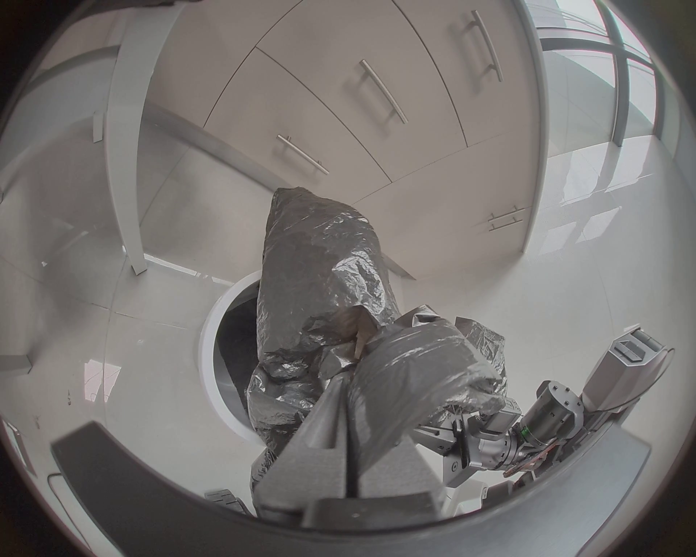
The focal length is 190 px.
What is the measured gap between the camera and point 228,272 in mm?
406

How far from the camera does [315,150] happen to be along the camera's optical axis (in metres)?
0.392

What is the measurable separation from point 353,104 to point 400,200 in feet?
1.038

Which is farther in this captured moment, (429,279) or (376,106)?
(429,279)

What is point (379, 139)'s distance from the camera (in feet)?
1.202

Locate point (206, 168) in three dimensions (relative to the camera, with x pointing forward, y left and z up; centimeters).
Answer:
(39.4, 38.6, 30.1)

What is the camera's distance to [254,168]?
48.3 centimetres

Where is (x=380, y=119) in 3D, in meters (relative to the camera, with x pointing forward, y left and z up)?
(0.320, -0.069, 0.337)

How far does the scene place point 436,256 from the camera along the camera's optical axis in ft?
2.872

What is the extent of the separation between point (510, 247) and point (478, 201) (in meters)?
0.479

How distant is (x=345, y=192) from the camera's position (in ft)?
1.710

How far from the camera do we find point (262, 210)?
524mm

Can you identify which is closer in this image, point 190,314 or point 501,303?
point 190,314

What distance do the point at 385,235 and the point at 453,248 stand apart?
35.7cm

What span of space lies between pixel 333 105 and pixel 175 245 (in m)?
0.440

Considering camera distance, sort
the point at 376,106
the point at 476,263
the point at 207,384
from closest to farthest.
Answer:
the point at 207,384
the point at 376,106
the point at 476,263

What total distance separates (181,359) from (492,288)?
1.264 m

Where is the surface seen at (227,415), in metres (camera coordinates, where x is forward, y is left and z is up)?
(0.136, 0.116, -0.132)

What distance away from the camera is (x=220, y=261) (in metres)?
0.393

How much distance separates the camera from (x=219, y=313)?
16.4 cm

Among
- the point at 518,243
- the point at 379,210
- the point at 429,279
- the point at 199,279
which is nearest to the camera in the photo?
the point at 199,279

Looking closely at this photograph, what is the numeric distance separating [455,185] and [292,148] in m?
0.458

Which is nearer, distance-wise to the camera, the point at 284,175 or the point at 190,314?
the point at 190,314
